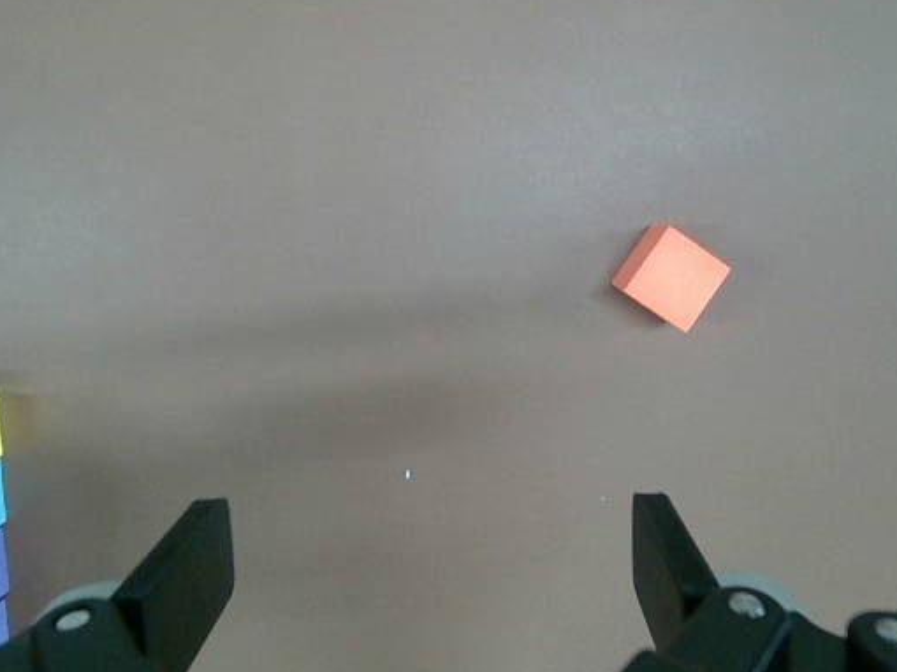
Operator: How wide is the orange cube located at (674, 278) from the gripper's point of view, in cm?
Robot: Maybe 7.2 centimetres.
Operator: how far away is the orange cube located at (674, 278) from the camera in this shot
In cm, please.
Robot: Somewhere near 52.3 centimetres.
